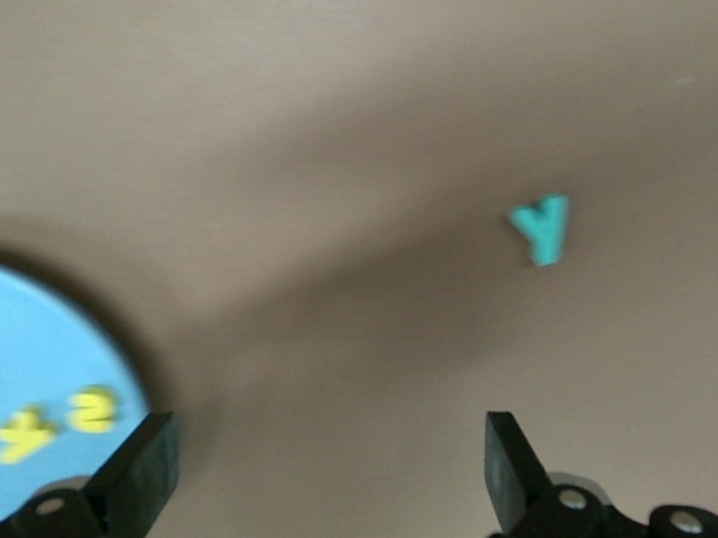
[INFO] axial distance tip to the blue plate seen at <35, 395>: 10.7 centimeters.
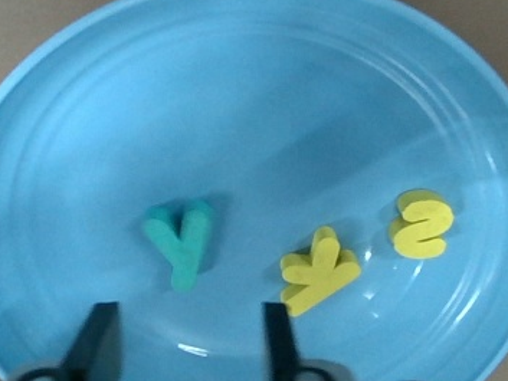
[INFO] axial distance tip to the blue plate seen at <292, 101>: 2.2 centimeters.
